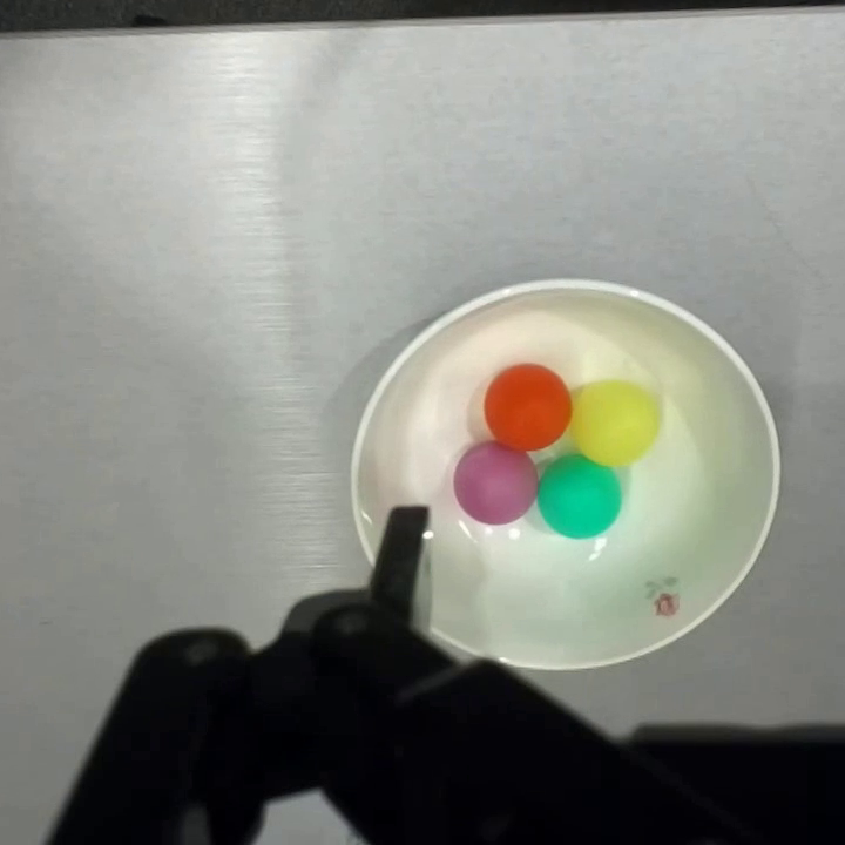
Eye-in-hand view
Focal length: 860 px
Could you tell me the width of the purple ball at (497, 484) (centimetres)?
Best guess: 3.9 cm.
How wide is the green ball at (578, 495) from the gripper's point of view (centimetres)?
Roughly 3.8 cm.
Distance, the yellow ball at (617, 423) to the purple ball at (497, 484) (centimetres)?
I'd say 6.1 cm.
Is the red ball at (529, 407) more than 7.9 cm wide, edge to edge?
No
